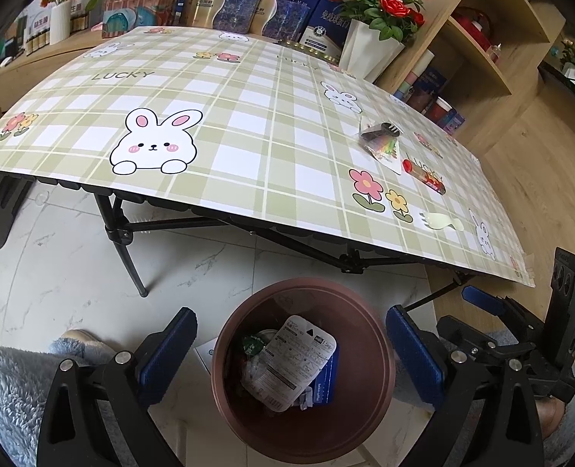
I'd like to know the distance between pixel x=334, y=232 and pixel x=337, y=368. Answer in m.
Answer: Approximately 0.344 m.
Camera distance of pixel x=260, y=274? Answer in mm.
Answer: Approximately 672 mm.
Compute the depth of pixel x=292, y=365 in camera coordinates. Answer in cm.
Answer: Approximately 35.6 cm.
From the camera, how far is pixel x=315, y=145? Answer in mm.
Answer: Approximately 226 mm.
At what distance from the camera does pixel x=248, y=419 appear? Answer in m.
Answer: Approximately 0.274 m.
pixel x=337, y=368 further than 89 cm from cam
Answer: No.
